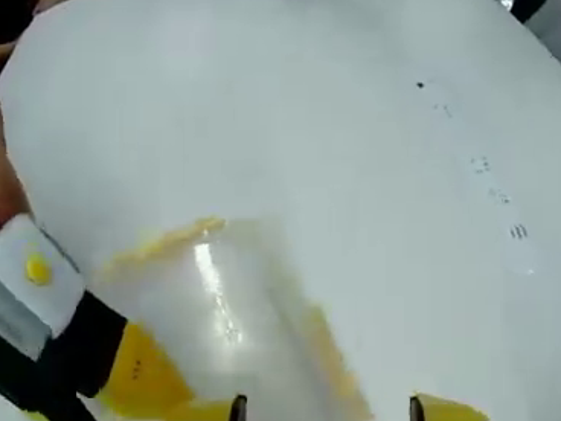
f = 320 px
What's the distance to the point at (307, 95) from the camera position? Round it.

31 centimeters

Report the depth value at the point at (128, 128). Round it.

27 centimeters

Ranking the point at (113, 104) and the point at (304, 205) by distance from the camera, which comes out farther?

The point at (113, 104)

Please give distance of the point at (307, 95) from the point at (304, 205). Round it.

13 centimeters

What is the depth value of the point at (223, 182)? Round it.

25 centimeters

